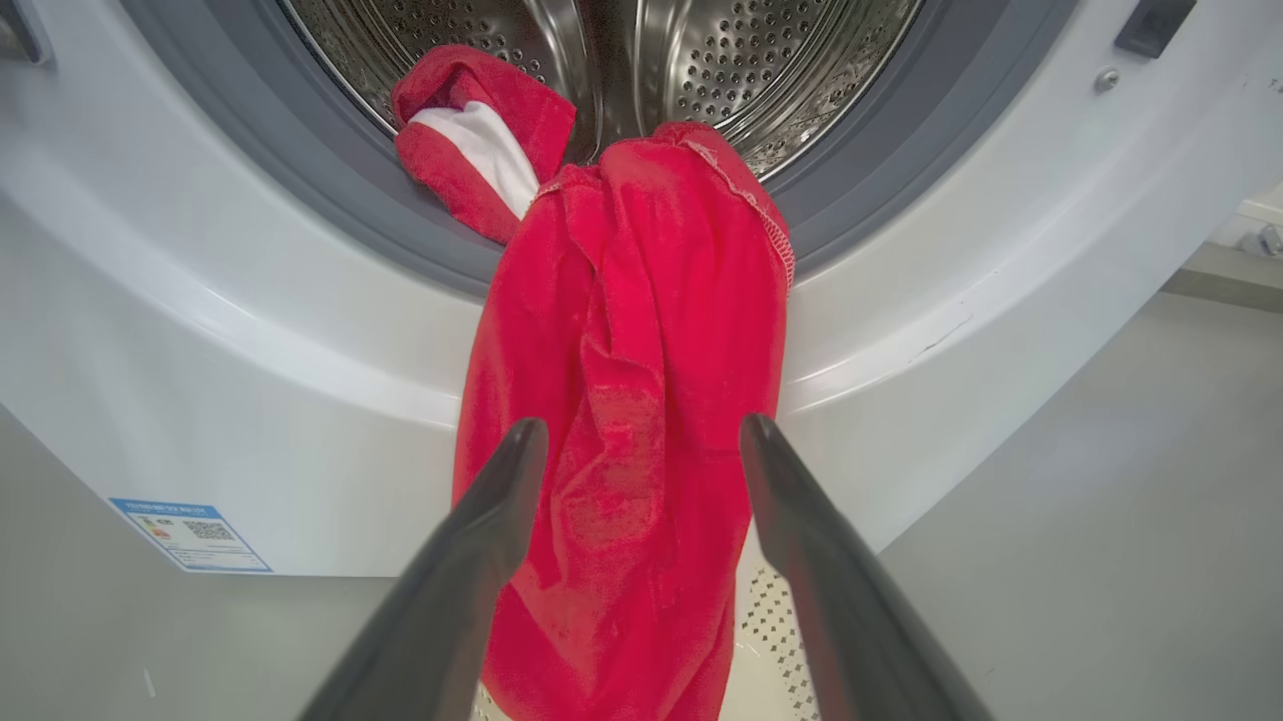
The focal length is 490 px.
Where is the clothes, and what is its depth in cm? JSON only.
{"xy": [620, 401], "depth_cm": 18.3}
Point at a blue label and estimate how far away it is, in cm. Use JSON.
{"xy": [190, 537], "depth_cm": 33.6}
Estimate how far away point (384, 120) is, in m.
0.239
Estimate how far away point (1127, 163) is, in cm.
18.3
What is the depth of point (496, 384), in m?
0.198
